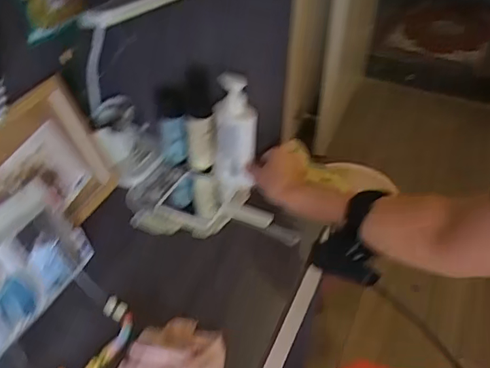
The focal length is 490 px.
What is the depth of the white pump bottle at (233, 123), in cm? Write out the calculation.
Endpoints: (235, 73), (235, 189)
Real span ≈ 15.9 cm
Span in pixels = 189 − 73 = 116 px
Distance from the camera = focal length × real span / span in pixels = 490 × 15.9 / 116 = 67.2 cm
